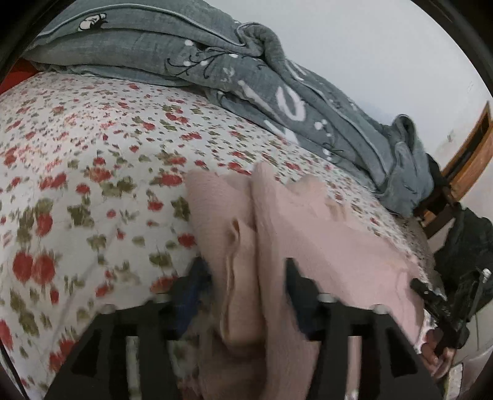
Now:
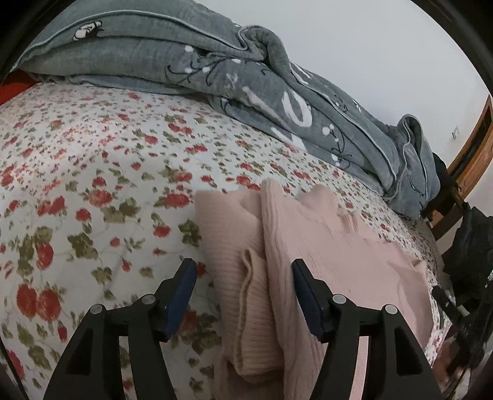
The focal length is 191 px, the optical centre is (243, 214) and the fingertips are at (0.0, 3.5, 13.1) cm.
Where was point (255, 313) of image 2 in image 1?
[242, 280]
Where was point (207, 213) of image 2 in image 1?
[199, 192]
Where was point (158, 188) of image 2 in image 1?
[153, 169]
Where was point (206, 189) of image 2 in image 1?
[199, 172]
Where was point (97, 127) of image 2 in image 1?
[98, 113]
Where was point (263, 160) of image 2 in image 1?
[254, 150]
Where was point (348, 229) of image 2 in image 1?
[337, 218]
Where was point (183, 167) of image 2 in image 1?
[178, 152]
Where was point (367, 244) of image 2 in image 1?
[356, 235]
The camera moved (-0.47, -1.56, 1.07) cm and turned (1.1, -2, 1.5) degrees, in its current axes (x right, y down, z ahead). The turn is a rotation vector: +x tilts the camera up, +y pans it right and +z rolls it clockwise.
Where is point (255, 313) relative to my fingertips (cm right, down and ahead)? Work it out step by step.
In image 1: (242, 280)
Lens distortion: too large to triangulate
Depth by eye ≈ 9.4 cm
Right of the camera ≈ 0.7 cm
Down from the camera ≈ 5.4 cm
Offset = (right, down, depth) − fingertips = (0.7, 5.4, 9.4) − (0.0, 3.5, 13.1) = (0.7, 1.9, -3.7) cm
If I closed now, would that point be between the fingertips? maybe
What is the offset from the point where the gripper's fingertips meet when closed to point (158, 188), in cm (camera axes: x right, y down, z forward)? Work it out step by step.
In image 1: (153, 169)
Lens distortion: too large to triangulate
Depth by eye ≈ 16.7 cm
Right of the camera ≈ -8.1 cm
Down from the camera ≈ -2.4 cm
Offset = (right, down, depth) − fingertips = (-8.1, -2.4, 16.7) − (0.0, 3.5, 13.1) = (-8.1, -5.9, 3.6) cm
If I closed now, would that point be between the fingertips? no
